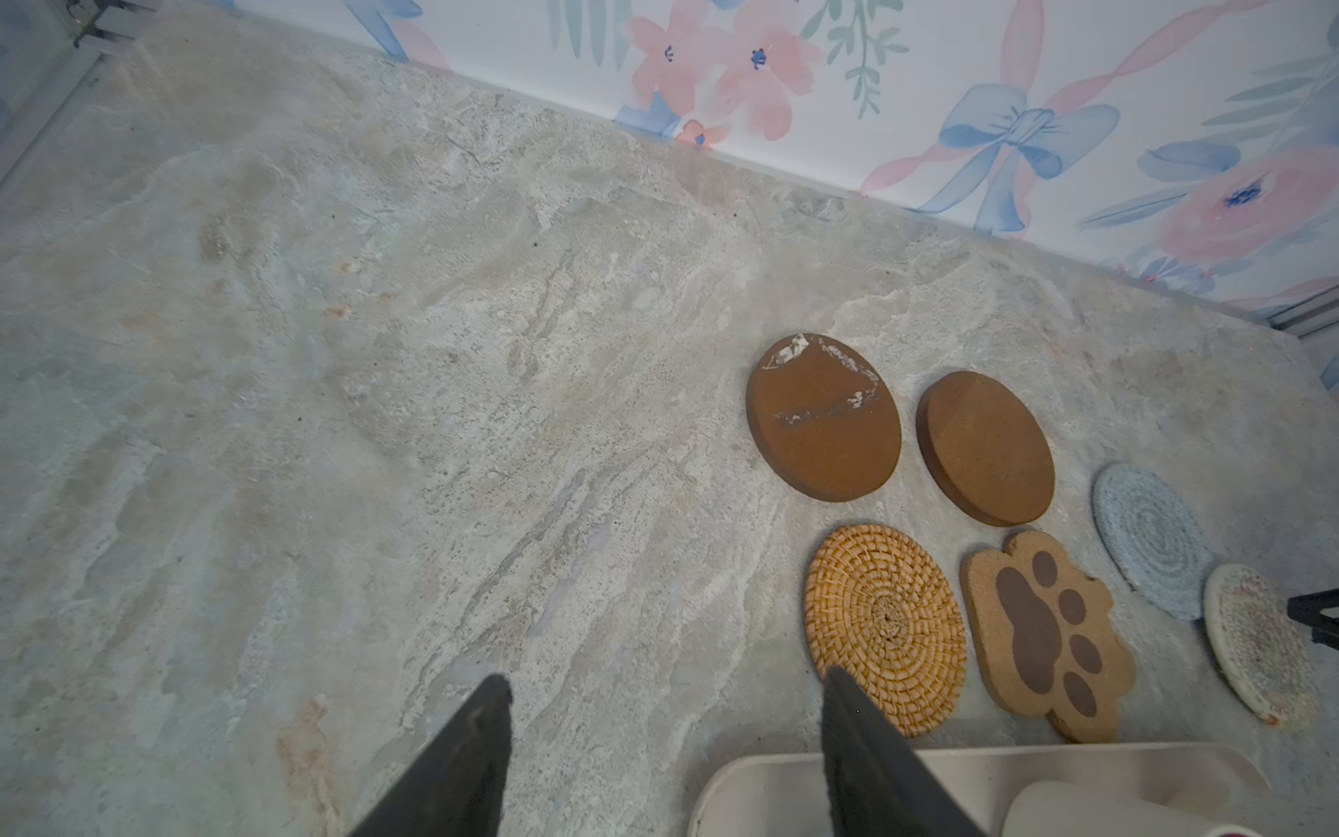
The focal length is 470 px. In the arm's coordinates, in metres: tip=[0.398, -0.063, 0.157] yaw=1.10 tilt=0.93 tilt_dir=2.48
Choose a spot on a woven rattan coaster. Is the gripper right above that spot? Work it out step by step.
Woven rattan coaster: at (881, 605)
Where the gripper would land: (576, 684)
Offset right in the image: about 0.174 m
Offset up in the image: about 0.036 m
Image right, in the arm's axes = (cos(yaw), sin(yaw)) = (cos(1.10), sin(1.10)) = (0.454, 0.891)
Image up, in the arm's axes = (-sin(yaw), cos(yaw)) = (-0.891, 0.454)
Move = offset right * image right + offset up * image up = 0.174 * (0.454, 0.891) + 0.036 * (-0.891, 0.454) = (0.047, 0.171) m
New position = tip + move = (0.398, -0.063) + (0.047, 0.171) = (0.445, 0.108) m
Distance to move = sqrt(0.047^2 + 0.171^2) = 0.177 m
Lined up (within 0.02 m)? 0.177 >= 0.02, so no
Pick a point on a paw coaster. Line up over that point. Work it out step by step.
Paw coaster: at (1053, 655)
Where the gripper would land: (576, 684)
Offset right in the image: about 0.296 m
Offset up in the image: about 0.011 m
Image right, in the arm's axes = (cos(yaw), sin(yaw)) = (cos(1.10), sin(1.10)) = (0.454, 0.891)
Image up, in the arm's axes = (-sin(yaw), cos(yaw)) = (-0.891, 0.454)
Move = offset right * image right + offset up * image up = 0.296 * (0.454, 0.891) + 0.011 * (-0.891, 0.454) = (0.125, 0.269) m
New position = tip + move = (0.398, -0.063) + (0.125, 0.269) = (0.523, 0.206) m
Distance to move = sqrt(0.125^2 + 0.269^2) = 0.297 m
Lined up already (within 0.02 m)? 0.297 >= 0.02, so no
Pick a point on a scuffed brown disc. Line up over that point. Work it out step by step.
Scuffed brown disc: at (820, 408)
Where the gripper would land: (576, 684)
Offset right in the image: about 0.146 m
Offset up in the image: about 0.147 m
Image right, in the arm's axes = (cos(yaw), sin(yaw)) = (cos(1.10), sin(1.10)) = (0.454, 0.891)
Image up, in the arm's axes = (-sin(yaw), cos(yaw)) = (-0.891, 0.454)
Move = offset right * image right + offset up * image up = 0.146 * (0.454, 0.891) + 0.147 * (-0.891, 0.454) = (-0.065, 0.197) m
New position = tip + move = (0.398, -0.063) + (-0.065, 0.197) = (0.333, 0.134) m
Distance to move = sqrt((-0.065)^2 + 0.197^2) = 0.207 m
Lined up already (within 0.02 m)? 0.207 >= 0.02, so no
